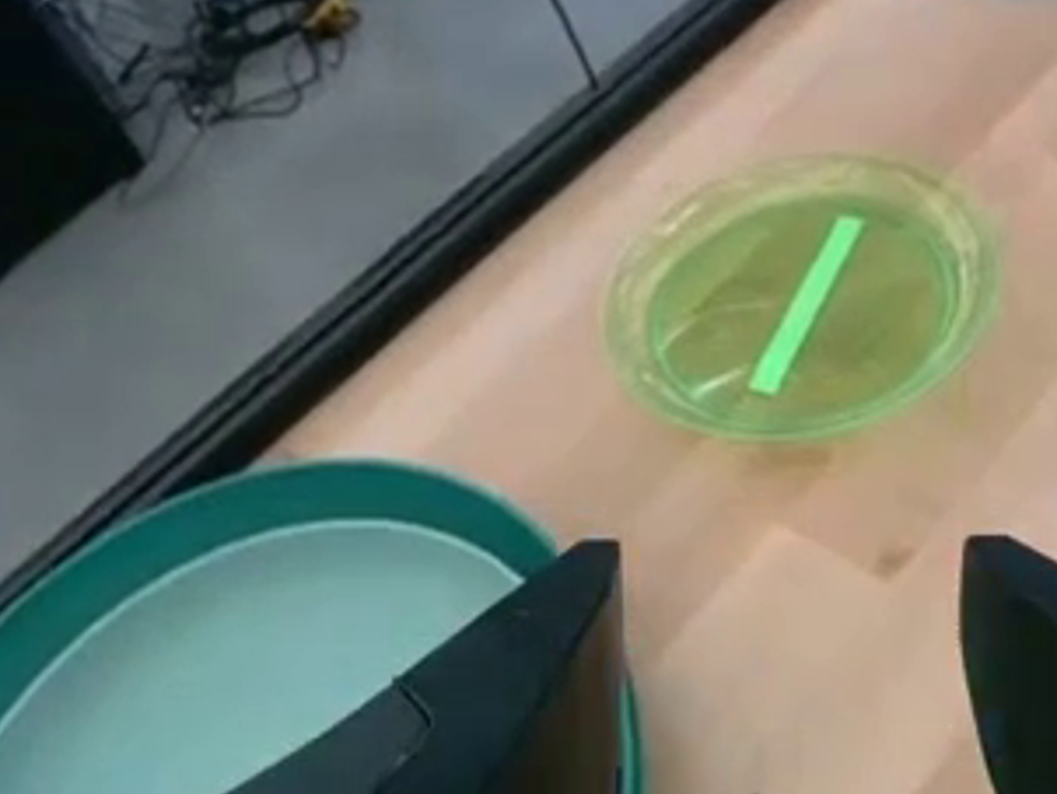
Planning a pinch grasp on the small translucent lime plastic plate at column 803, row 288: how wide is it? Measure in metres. 0.159
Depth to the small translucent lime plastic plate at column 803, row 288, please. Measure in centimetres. 46.8
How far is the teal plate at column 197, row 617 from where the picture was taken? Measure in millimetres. 393
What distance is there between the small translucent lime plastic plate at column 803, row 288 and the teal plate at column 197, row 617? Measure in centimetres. 26.1
